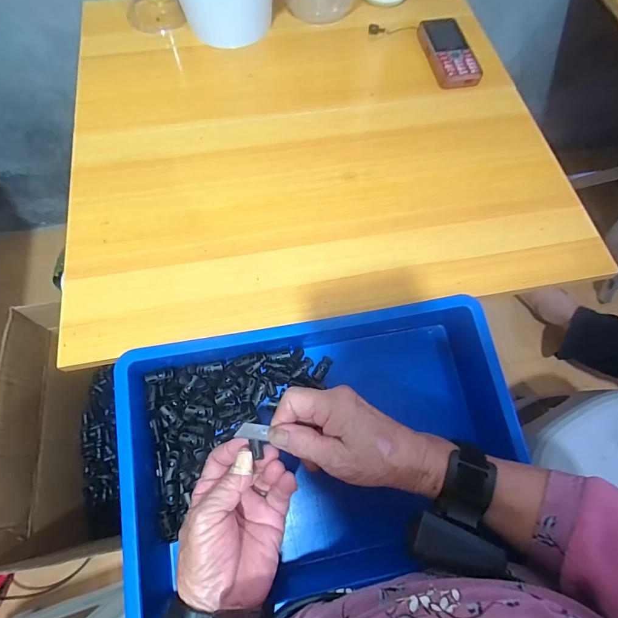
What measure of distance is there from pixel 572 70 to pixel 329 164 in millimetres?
1062

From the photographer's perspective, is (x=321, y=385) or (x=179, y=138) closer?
(x=321, y=385)

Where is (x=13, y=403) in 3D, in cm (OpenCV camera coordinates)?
(-45.3, 14.5, 57.4)

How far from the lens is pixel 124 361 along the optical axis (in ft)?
1.151

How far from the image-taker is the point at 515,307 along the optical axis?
965mm

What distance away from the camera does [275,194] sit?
1.461 ft

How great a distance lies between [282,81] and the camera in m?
0.527

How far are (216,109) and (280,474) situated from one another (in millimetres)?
462

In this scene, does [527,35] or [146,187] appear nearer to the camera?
[146,187]

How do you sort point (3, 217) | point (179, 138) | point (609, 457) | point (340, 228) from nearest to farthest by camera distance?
1. point (340, 228)
2. point (179, 138)
3. point (609, 457)
4. point (3, 217)

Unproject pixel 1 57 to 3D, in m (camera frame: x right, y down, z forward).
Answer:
(-0.519, -0.424, 0.645)

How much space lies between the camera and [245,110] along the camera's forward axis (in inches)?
19.83

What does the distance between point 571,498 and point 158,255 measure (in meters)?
0.440

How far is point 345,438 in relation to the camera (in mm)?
294

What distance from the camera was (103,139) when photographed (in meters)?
0.474

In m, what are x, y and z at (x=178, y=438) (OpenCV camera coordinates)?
(-0.129, 0.130, 0.368)

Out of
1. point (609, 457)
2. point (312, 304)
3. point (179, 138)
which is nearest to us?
point (312, 304)

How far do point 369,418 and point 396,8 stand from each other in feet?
2.143

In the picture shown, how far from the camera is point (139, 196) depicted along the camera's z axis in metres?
0.442

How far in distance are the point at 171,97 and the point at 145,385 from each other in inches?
15.35

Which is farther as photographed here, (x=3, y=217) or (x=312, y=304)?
(x=3, y=217)

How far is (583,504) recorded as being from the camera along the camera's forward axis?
0.270m

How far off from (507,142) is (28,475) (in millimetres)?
856
